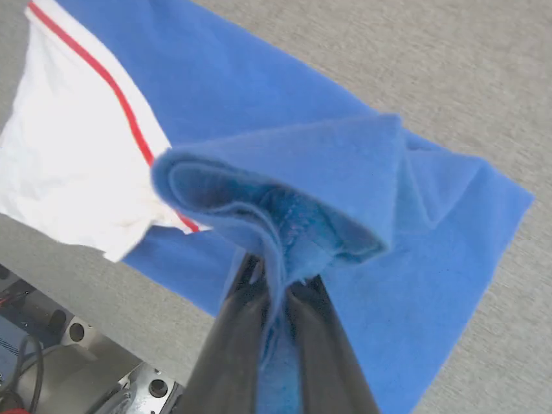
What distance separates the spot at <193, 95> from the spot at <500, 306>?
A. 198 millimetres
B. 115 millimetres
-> A. 198 millimetres
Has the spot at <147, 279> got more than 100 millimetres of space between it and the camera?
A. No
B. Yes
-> B. Yes
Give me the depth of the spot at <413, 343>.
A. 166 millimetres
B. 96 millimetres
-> A. 166 millimetres
